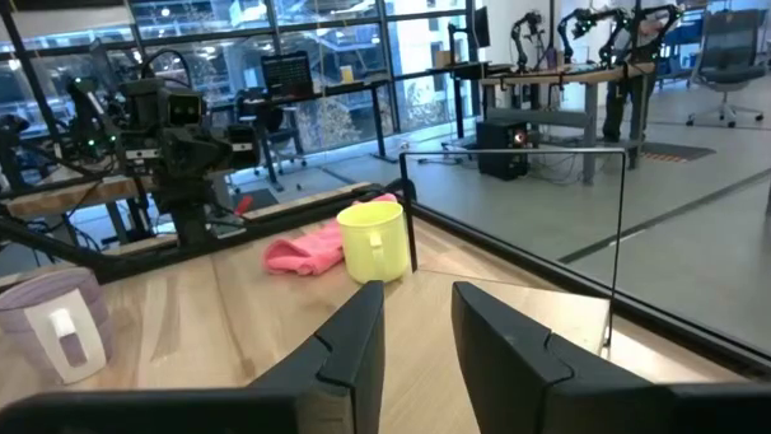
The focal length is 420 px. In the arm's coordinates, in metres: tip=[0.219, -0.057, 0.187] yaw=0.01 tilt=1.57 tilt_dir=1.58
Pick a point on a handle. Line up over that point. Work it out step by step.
Handle: pixel (61, 318)
Going straight down, the gripper lands: below the image
Offset right in the image ≈ -0.348 m
Offset up in the image ≈ 0.244 m
Image right, in the arm's axes = (cos(yaw), sin(yaw)) = (cos(0.01), sin(0.01)) = (1.000, 0.010)
Image up, in the arm's axes = (-sin(yaw), cos(yaw)) = (-0.010, 1.000)
Move = offset right * image right + offset up * image up = -0.348 * (1.000, 0.010) + 0.244 * (-0.010, 1.000) = (-0.350, 0.241) m
New position = tip + move = (0.219, -0.057) + (-0.350, 0.241) = (-0.131, 0.184) m
Length of the move = sqrt((-0.350)^2 + 0.241^2) = 0.425 m
Already lined up (within 0.02 m)? 0.425 >= 0.02, so no
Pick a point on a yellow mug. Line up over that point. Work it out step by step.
Yellow mug: pixel (378, 241)
Going straight down, the gripper lands: below the image
Offset right in the image ≈ -0.040 m
Offset up in the image ≈ 0.364 m
Image right, in the arm's axes = (cos(yaw), sin(yaw)) = (cos(0.01), sin(0.01)) = (1.000, 0.010)
Image up, in the arm's axes = (-sin(yaw), cos(yaw)) = (-0.010, 1.000)
Move = offset right * image right + offset up * image up = -0.040 * (1.000, 0.010) + 0.364 * (-0.010, 1.000) = (-0.044, 0.364) m
New position = tip + move = (0.219, -0.057) + (-0.044, 0.364) = (0.175, 0.307) m
Length of the move = sqrt((-0.044)^2 + 0.364^2) = 0.367 m
Already lined up (within 0.02 m)? 0.367 >= 0.02, so no
